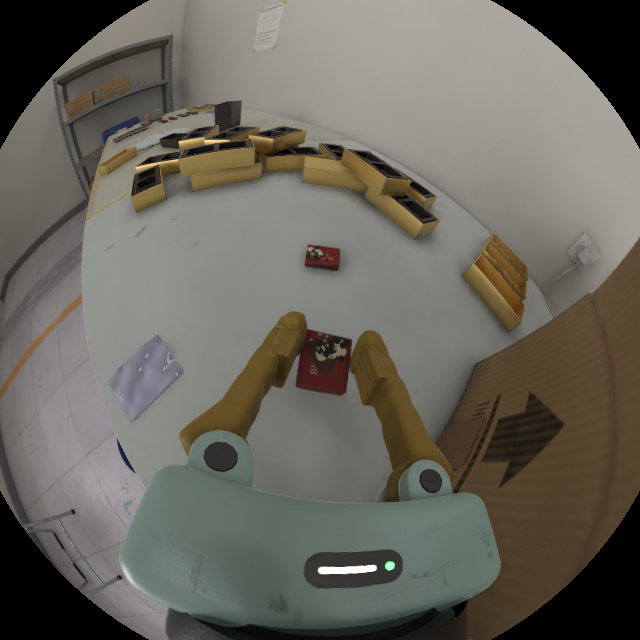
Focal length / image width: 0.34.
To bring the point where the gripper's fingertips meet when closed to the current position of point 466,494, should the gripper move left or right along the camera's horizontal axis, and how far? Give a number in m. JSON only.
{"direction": "right", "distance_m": 0.035}

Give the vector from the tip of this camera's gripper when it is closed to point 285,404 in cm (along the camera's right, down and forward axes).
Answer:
(-3.4, 5.5, 3.4)

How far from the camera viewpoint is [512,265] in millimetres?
333

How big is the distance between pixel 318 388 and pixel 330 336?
37mm

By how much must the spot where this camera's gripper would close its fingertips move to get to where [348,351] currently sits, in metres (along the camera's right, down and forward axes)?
(0.013, 0.006, 0.005)

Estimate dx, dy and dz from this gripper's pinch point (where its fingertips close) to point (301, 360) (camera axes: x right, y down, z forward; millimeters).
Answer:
(-17, 10, -6)

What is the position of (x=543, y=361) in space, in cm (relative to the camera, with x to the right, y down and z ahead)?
(17.8, 3.3, 10.6)

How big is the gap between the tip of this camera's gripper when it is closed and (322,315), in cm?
8.2

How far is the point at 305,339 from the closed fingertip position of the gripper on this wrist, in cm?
1.5

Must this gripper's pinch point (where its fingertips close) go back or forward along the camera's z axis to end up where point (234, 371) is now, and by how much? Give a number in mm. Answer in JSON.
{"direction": "forward", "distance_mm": 38}

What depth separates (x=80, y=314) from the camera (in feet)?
2.56

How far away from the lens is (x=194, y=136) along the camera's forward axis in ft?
1.00

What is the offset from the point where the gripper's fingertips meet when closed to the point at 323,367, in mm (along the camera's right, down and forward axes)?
(-4, 15, -6)

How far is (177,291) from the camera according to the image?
0.20m

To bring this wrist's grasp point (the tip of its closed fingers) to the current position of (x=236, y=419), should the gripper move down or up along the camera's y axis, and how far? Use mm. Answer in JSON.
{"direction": "down", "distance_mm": 17}

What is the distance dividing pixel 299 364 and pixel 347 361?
0.03m

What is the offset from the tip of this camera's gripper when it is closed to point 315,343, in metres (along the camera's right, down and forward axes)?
(-0.009, 0.001, 0.003)

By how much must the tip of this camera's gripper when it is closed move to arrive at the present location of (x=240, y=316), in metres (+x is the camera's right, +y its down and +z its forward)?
(-0.081, -0.017, 0.063)

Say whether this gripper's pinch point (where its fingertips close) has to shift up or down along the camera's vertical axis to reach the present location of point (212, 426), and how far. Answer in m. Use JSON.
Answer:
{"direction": "down", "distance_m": 0.018}

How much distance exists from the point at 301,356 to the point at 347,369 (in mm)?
30
